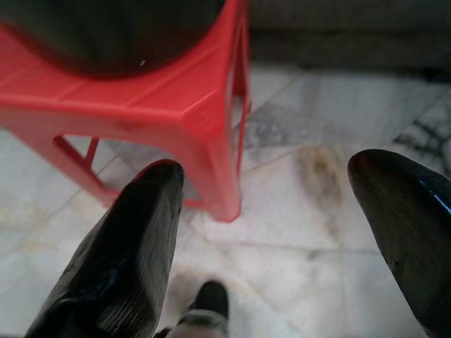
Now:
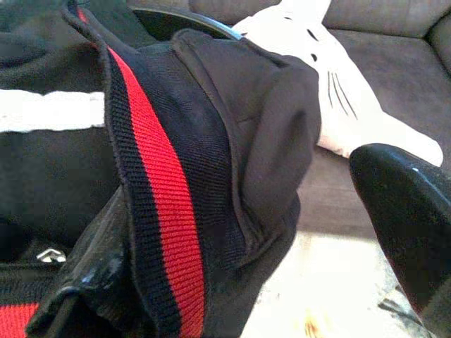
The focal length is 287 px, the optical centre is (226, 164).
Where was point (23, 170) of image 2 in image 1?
out of view
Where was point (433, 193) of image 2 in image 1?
on the gripper
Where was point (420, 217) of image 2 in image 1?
on the gripper
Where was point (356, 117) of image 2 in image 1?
out of view
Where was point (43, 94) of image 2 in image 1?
out of view
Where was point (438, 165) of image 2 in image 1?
out of view
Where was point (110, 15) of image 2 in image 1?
out of view
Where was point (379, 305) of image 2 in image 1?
[396, 139]
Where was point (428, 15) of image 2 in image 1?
out of view
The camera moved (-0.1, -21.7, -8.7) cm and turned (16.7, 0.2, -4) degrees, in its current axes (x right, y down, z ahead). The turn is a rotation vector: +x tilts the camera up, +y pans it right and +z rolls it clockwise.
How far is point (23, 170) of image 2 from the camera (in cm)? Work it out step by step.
In image 1: out of view, so can't triangulate
Depth ≈ 11.4 cm
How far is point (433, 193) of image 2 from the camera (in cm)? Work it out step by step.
In image 1: it moves with the camera, so can't triangulate
Depth ≈ 6.7 cm
